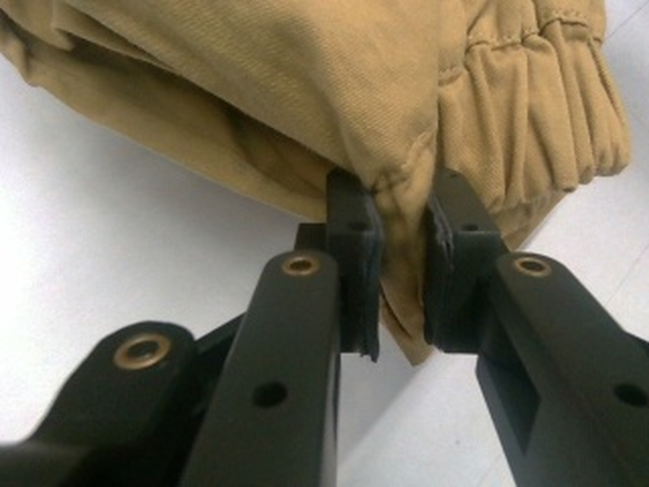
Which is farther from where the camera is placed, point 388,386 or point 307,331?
point 388,386

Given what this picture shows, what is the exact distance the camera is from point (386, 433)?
0.161m

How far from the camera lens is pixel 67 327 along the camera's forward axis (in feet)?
0.513

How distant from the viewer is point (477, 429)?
16.6 centimetres

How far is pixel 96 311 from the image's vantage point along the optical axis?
0.159 meters

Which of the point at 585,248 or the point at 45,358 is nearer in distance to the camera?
the point at 45,358

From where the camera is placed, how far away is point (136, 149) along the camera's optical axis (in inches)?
7.16

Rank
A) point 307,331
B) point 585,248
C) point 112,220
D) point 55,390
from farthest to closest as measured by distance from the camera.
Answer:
point 585,248 → point 112,220 → point 55,390 → point 307,331

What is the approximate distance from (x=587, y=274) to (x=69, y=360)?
0.213 meters

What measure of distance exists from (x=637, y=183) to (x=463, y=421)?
16.0cm

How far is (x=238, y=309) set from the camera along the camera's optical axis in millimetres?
167

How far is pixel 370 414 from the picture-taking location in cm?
16.2

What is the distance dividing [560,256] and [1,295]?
0.222 m

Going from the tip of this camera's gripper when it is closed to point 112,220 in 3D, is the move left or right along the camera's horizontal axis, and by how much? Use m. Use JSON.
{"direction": "left", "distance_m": 0.092}

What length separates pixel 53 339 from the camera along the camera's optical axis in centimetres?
15.4

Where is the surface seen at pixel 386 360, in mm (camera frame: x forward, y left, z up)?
(169, -24, -45)

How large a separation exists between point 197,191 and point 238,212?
0.058ft

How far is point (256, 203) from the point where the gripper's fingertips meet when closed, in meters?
0.087

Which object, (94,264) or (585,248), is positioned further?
(585,248)

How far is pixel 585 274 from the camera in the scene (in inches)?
7.70

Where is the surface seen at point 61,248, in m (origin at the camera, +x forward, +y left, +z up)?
(0.164, 0.093, -0.002)

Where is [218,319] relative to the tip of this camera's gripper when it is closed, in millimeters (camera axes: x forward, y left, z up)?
(58, 53, -32)

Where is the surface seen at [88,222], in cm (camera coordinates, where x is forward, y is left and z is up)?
(16.9, 8.6, 0.8)

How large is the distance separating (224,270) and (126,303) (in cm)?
3.5

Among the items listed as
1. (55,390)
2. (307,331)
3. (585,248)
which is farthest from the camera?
(585,248)

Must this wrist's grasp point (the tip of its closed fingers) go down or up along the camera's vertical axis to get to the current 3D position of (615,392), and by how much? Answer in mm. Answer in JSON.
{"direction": "down", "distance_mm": 22}
